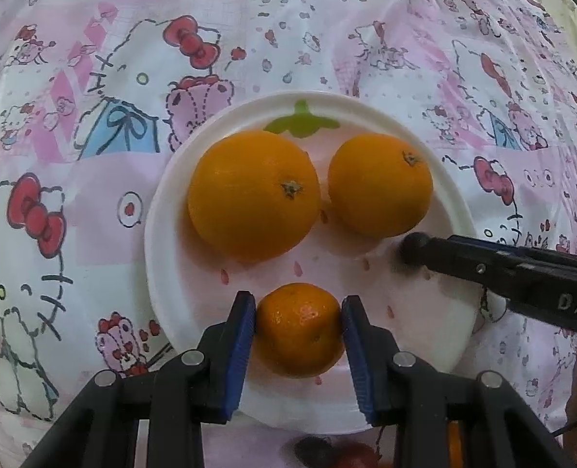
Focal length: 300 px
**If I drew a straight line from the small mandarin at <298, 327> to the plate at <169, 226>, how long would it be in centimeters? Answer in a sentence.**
As the crow flies, the small mandarin at <298, 327> to the plate at <169, 226> is 7.7 cm.

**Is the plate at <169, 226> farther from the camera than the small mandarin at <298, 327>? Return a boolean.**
True

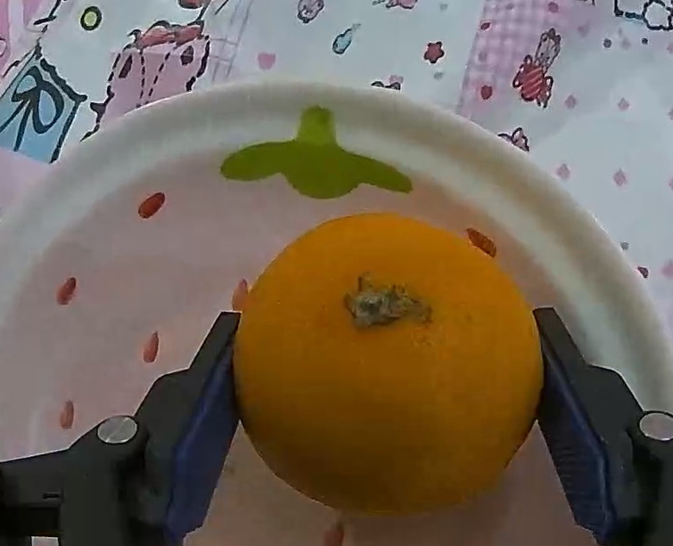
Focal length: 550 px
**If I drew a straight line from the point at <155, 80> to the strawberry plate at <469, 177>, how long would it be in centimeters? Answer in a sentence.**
As the crow flies, the point at <155, 80> to the strawberry plate at <469, 177> is 10.5 cm.

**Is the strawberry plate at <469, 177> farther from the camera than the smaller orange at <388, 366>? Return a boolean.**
True

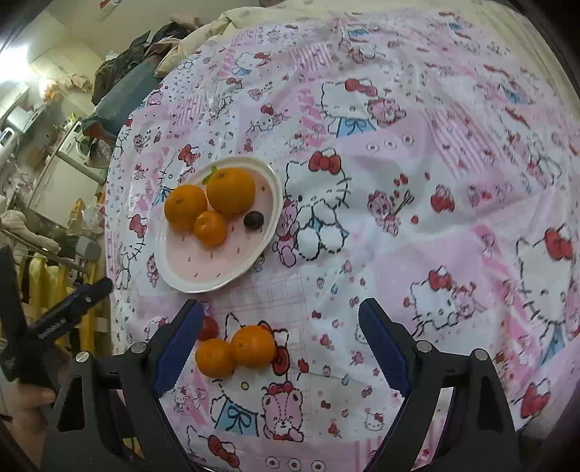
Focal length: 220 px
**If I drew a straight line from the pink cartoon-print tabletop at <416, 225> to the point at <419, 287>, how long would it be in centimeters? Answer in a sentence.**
As the crow flies, the pink cartoon-print tabletop at <416, 225> to the point at <419, 287> is 6.4 cm.

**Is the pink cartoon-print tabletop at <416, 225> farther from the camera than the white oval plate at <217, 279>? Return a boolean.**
False

